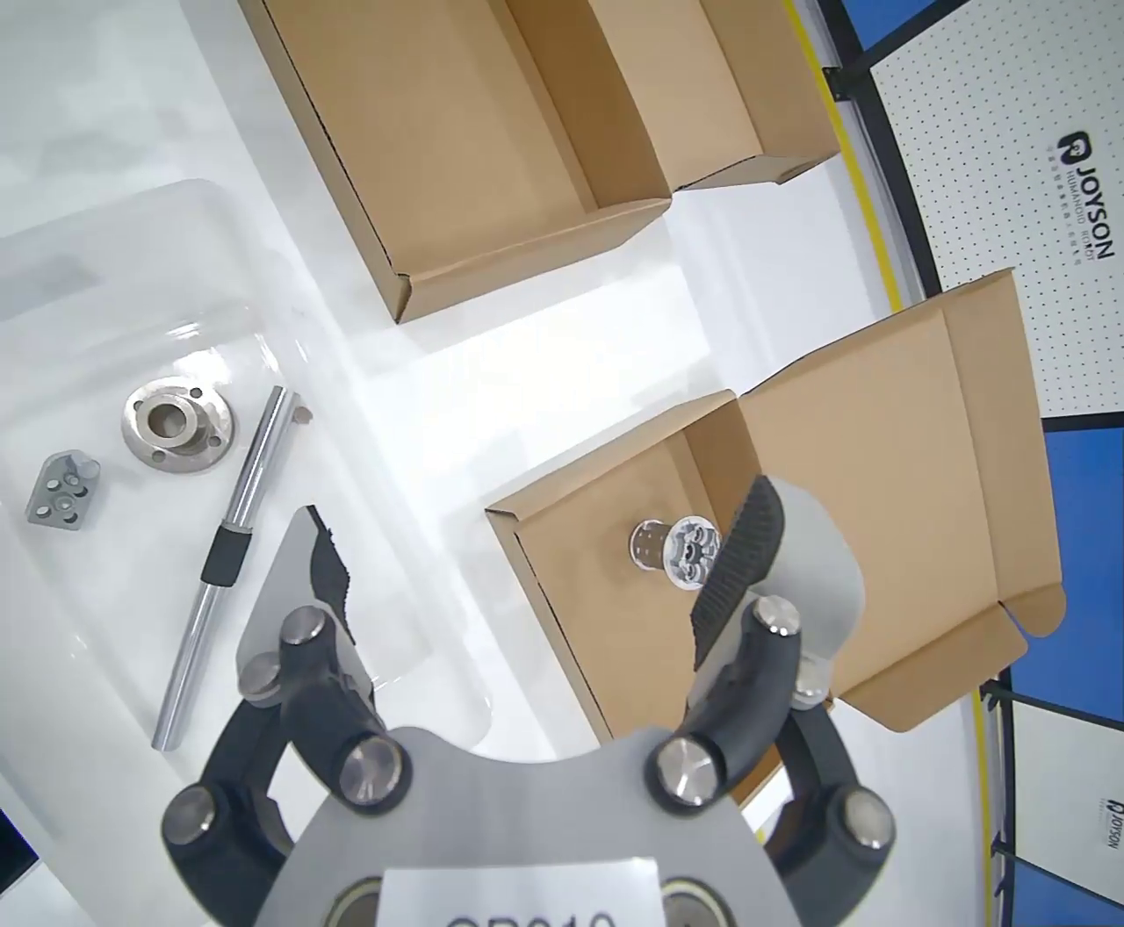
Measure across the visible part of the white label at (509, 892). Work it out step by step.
Actual size ≈ 3.2 cm
Endpoints: (380, 892), (659, 892)
Size in the image = 659 - 380 = 279 px
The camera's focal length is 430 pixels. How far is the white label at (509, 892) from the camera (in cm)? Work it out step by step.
Depth = focal length × actual size / size in the image = 430 × 3.2 / 279 = 4.9 cm
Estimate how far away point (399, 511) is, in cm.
29.5
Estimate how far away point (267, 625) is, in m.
0.083
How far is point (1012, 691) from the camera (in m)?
1.607
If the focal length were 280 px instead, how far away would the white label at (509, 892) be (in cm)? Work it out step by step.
Depth = focal length × actual size / size in the image = 280 × 3.2 / 279 = 3.2 cm
